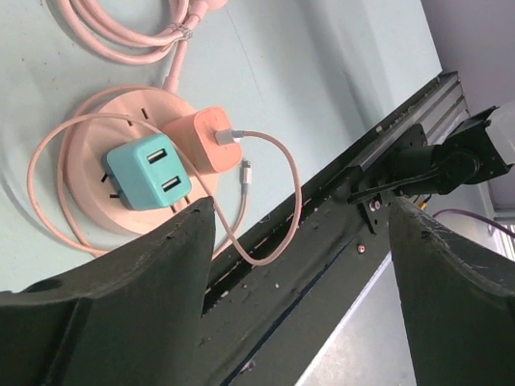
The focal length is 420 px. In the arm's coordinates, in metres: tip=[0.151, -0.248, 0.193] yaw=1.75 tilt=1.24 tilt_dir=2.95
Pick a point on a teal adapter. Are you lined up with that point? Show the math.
Teal adapter: at (142, 164)
Where the gripper would land if it went straight down: (109, 223)
Gap right in the image ≈ -0.005 m, after correcting for the viewing angle (in raw pixels, the point is right of the landing spot)
Gap up in the image ≈ 0.030 m
Image right, in the arm's axes = (cos(yaw), sin(yaw)) = (cos(1.75), sin(1.75)) = (-0.178, 0.984)
Image up, in the arm's axes = (-sin(yaw), cos(yaw)) = (-0.984, -0.178)
Move = gap right × image right + gap up × image up = -0.005 × (-0.178, 0.984) + 0.030 × (-0.984, -0.178) = (-0.029, -0.010) m
Target = tip + move = (0.151, -0.248) + (-0.029, -0.010) = (0.122, -0.258) m
Distance to move = √((-0.029)² + (-0.010)²) = 0.031 m
Lined up (within 0.02 m)? 0.031 ≥ 0.02, so no
